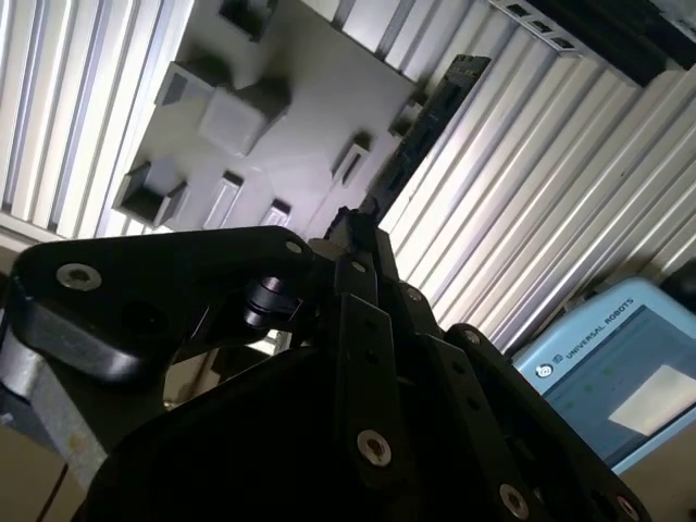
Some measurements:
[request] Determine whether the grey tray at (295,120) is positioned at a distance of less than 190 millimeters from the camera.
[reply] nope
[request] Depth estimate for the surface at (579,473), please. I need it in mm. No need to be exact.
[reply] 79
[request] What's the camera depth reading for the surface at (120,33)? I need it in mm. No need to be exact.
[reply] 323
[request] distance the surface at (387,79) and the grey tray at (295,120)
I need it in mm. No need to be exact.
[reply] 79
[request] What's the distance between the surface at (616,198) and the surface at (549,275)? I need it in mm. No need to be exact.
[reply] 90
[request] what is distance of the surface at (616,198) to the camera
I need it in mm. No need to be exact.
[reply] 384
